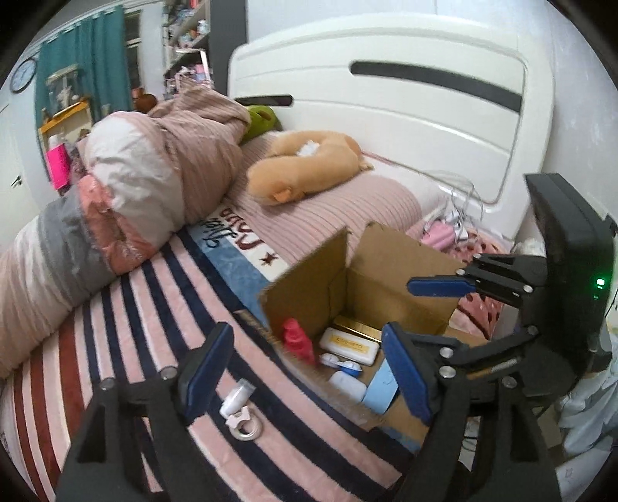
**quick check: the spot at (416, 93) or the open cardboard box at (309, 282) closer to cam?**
the open cardboard box at (309, 282)

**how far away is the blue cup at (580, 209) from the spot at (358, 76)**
blue cup not visible

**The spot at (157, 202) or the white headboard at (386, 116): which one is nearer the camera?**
the spot at (157, 202)

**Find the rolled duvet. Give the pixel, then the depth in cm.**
(128, 185), 37.1cm

